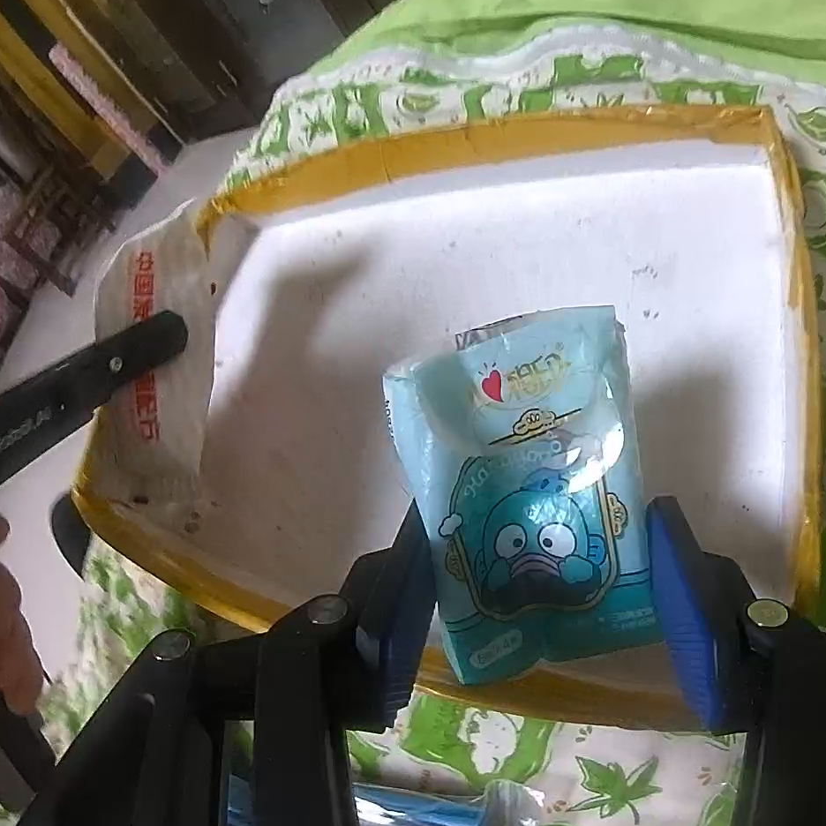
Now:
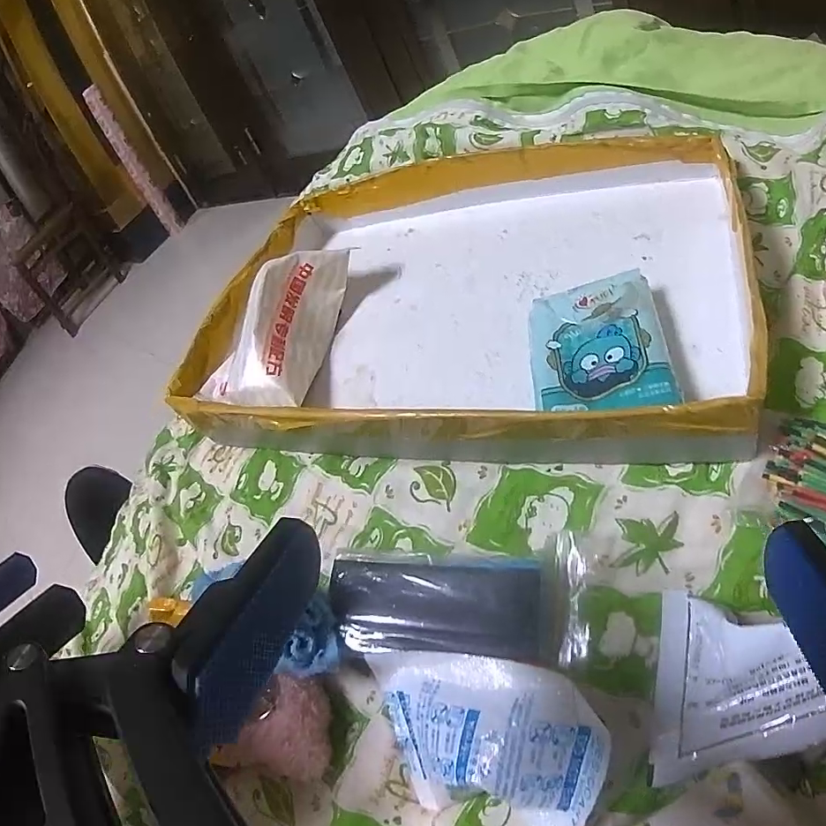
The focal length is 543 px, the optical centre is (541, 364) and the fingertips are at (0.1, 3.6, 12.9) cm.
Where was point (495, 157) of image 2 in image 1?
[431, 139]
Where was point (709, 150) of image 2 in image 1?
[753, 127]
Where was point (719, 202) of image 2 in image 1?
[767, 214]
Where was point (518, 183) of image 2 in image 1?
[470, 170]
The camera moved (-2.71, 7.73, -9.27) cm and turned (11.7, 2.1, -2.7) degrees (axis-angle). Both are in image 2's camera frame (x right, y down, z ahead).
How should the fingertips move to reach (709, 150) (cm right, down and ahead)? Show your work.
Same point in image 1: (753, 127)
Lens distortion: noticeable, but triangulation still works here
Corrected for the turn = (753, 127) rotated by (-11.7, -2.1, 2.7) degrees = (726, 261)
Parallax in y = 261 − 150 = 111 px
Pixels from centre = 261 − 364 = -103 px
Depth = (focal length × move down − pixels from centre × move ahead) ÷ parallax = (543 × 7.73 − (-103) × (-9.27)) ÷ 111 = (4197.39 − 954.81) ÷ 111 = 3242.58 ÷ 111 = 29.2 cm
Right of the camera ≈ 9.9 cm
Down from the camera ≈ -12.7 cm
From the fingertips = (right, down, depth) − fingertips = (9.9, -12.7, 29.2) − (0.1, 3.6, 12.9) = (9.8, -16.3, 16.3) cm
Would closing now pinch that exact spot? no
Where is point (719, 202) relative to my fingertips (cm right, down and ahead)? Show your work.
Same point in image 1: (767, 214)
Lens distortion: noticeable, but triangulation still works here
Corrected for the turn = (767, 214) rotated by (-11.7, -2.1, 2.7) degrees = (741, 339)
Parallax in y = 339 − 202 = 137 px
Pixels from centre = 339 − 364 = -25 px
Depth = (focal length × move down − pixels from centre × move ahead) ÷ parallax = (543 × 7.73 − (-25) × (-9.27)) ÷ 137 = (4197.39 − 231.75) ÷ 137 = 3965.64 ÷ 137 = 28.9 cm
Right of the camera ≈ 10.2 cm
Down from the camera ≈ -9.3 cm
From the fingertips = (right, down, depth) − fingertips = (10.2, -9.3, 28.9) − (0.1, 3.6, 12.9) = (10.1, -12.9, 16.0) cm
Would closing now pinch that exact spot? no
